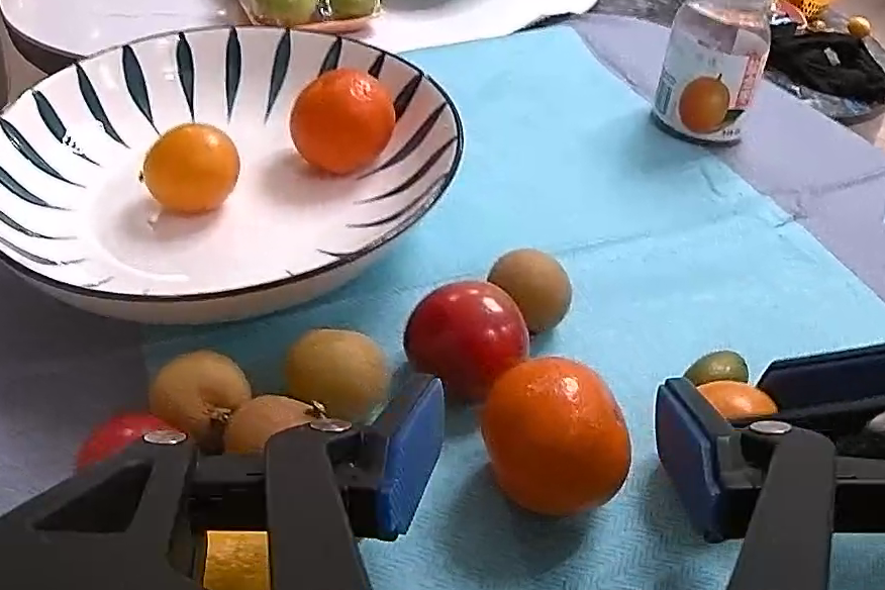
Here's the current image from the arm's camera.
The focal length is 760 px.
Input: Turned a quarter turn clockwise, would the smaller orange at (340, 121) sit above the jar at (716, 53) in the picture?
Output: yes
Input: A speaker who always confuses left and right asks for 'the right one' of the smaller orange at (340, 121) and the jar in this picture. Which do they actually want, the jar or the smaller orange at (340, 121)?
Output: the smaller orange
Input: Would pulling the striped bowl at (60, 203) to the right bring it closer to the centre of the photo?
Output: yes
